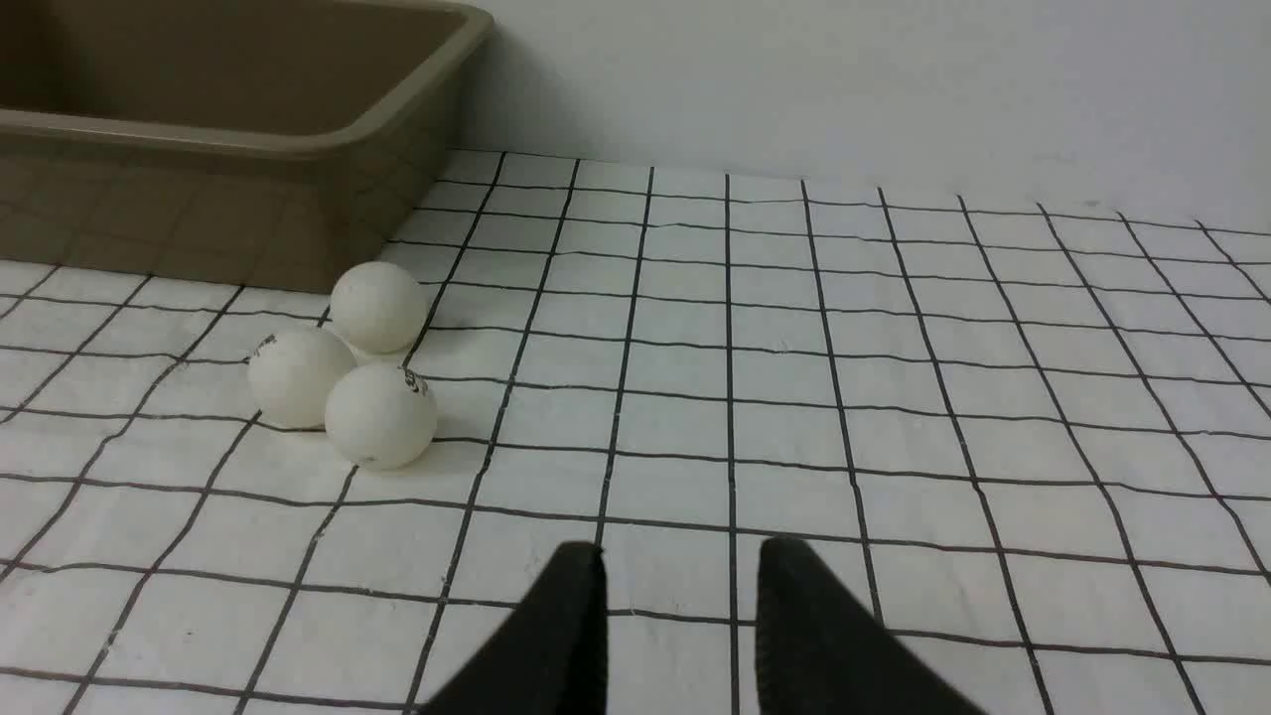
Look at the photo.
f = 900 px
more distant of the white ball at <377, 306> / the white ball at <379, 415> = The white ball at <377, 306>.
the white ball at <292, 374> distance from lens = 0.34 metres.
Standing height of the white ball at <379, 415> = 0.04 metres.
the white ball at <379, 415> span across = 0.04 metres.
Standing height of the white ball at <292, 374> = 0.04 metres.
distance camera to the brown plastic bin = 0.37 metres.
